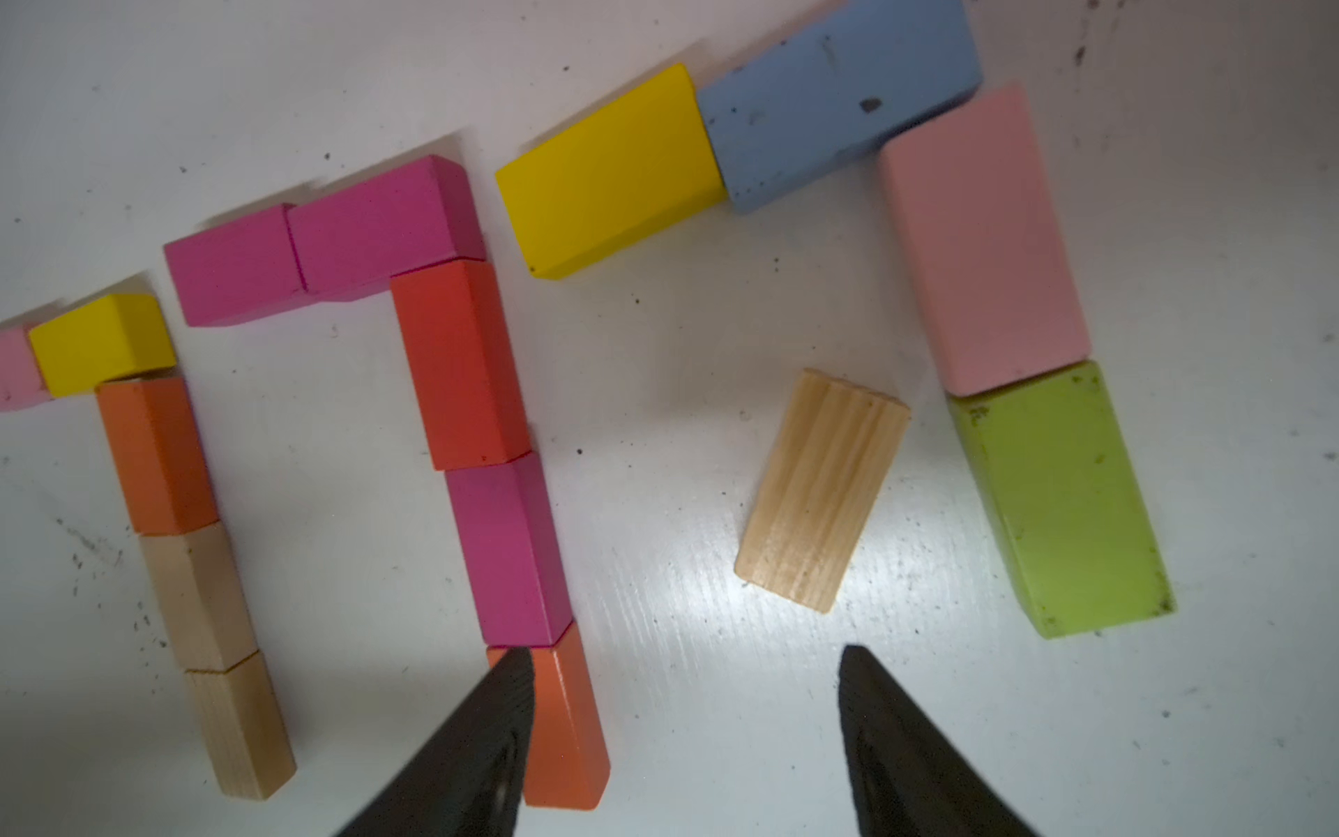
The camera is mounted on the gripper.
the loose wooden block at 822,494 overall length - 6.1 centimeters
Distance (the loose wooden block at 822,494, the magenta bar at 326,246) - 17.4 centimeters
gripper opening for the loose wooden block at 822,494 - 3.1 centimeters
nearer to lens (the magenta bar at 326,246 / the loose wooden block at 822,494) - the loose wooden block
